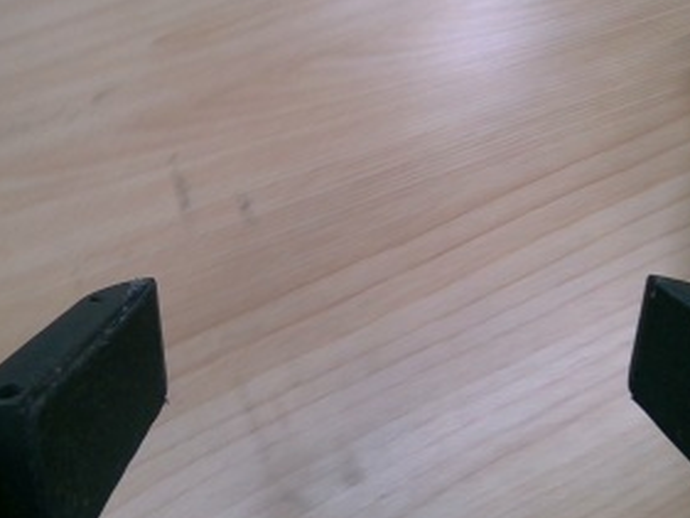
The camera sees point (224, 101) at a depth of 23cm.
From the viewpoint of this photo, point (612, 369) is 15cm away.
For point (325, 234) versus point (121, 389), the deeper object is point (325, 234).
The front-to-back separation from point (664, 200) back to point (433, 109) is 4cm.
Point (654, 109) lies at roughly 21cm from the camera.
